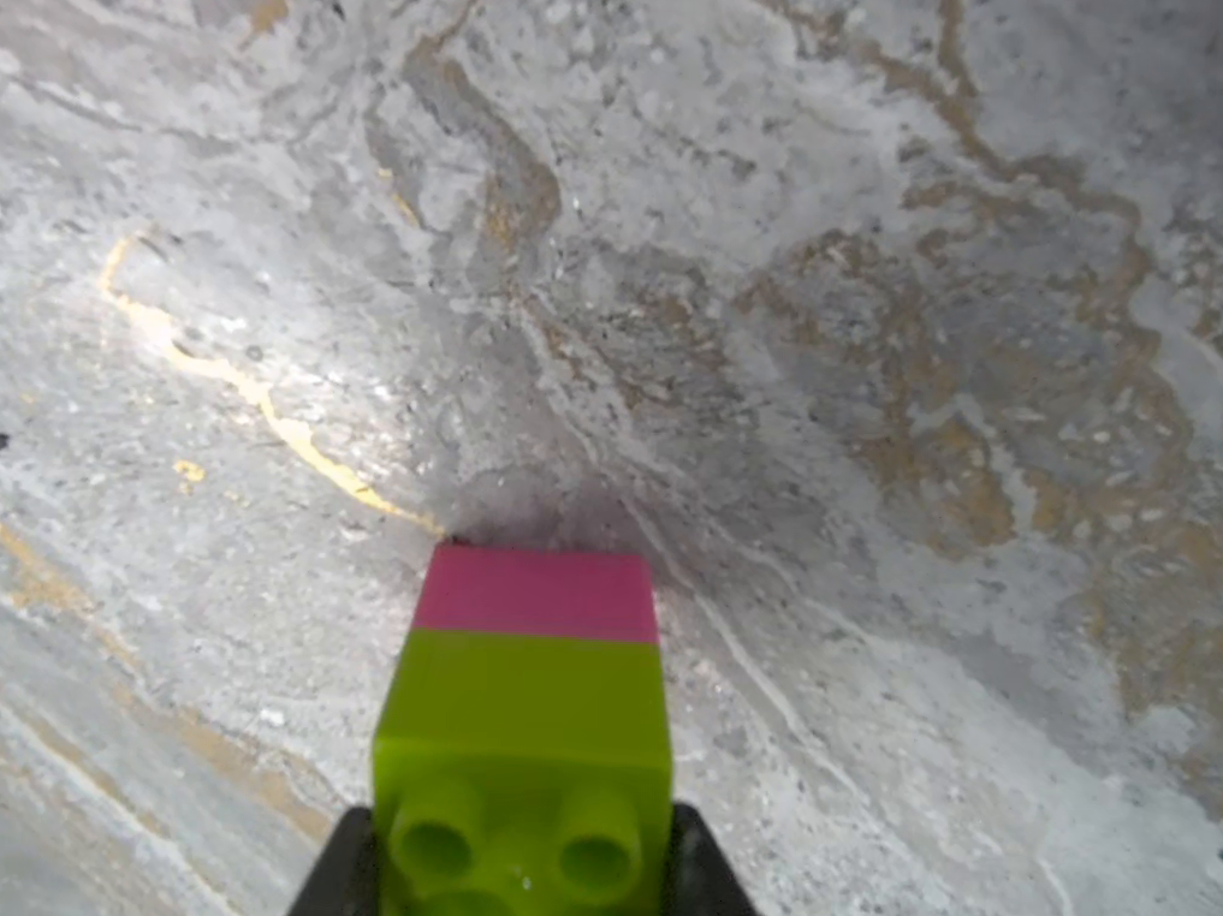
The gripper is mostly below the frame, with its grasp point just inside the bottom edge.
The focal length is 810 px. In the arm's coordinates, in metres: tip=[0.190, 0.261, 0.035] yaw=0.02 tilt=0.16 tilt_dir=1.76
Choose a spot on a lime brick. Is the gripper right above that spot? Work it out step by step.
Lime brick: at (518, 749)
Spot straight below the gripper: (533, 856)
Offset right in the picture ≈ -0.001 m
Offset up in the picture ≈ 0.020 m
Picture right, in the arm's axes = (cos(yaw), sin(yaw)) = (cos(0.02), sin(0.02)) = (1.000, 0.020)
Picture up, in the arm's axes = (-sin(yaw), cos(yaw)) = (-0.020, 1.000)
Move = offset right × picture right + offset up × picture up = -0.001 × (1.000, 0.020) + 0.020 × (-0.020, 1.000) = (-0.001, 0.020) m
Goal = tip + move = (0.190, 0.261) + (-0.001, 0.020) = (0.189, 0.281) m
Length of the move = √((-0.001)² + 0.020²) = 0.02002 m
Lined up (within 0.02 m)? 0.02002 ≥ 0.02, so no
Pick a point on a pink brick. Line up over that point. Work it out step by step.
Pink brick: at (527, 594)
Spot straight below the gripper: (533, 856)
Offset right in the picture ≈ -0.002 m
Offset up in the picture ≈ 0.022 m
Picture right, in the arm's axes = (cos(yaw), sin(yaw)) = (cos(0.02), sin(0.02)) = (1.000, 0.020)
Picture up, in the arm's axes = (-sin(yaw), cos(yaw)) = (-0.020, 1.000)
Move = offset right × picture right + offset up × picture up = -0.002 × (1.000, 0.020) + 0.022 × (-0.020, 1.000) = (-0.002, 0.022) m
Goal = tip + move = (0.190, 0.261) + (-0.002, 0.022) = (0.188, 0.283) m
Length of the move = √((-0.002)² + 0.022²) = 0.022 m
Lined up before moving (within 0.02 m)? 0.022 ≥ 0.02, so no
